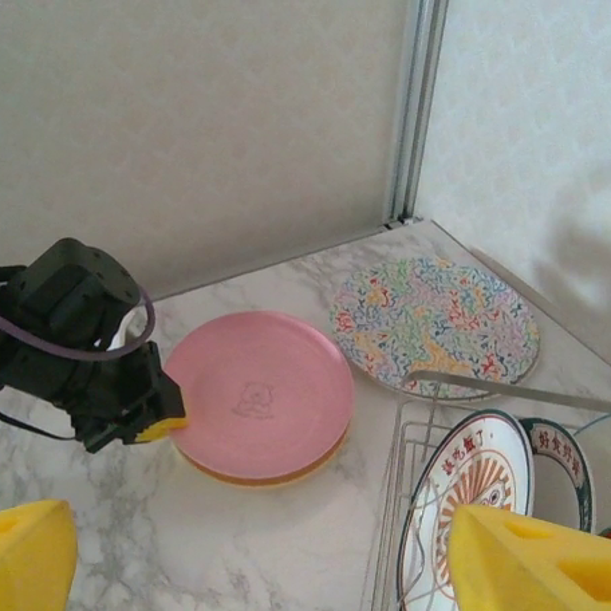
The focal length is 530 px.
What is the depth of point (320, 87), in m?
0.731
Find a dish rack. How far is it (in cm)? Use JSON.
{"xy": [424, 418], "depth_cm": 57.6}
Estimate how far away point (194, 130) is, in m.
0.695
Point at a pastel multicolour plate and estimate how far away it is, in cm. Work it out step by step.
Position in the image: (409, 315)
Edges: (333, 327), (532, 316)
Size in the image = sqrt((532 - 333)**2 + (327 - 316)**2) = 199 px
True size ~ 25.0 cm
Depth = focal length * true size / size in the image = 530 * 25.0 / 199 = 66.6 cm
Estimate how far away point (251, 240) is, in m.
0.844
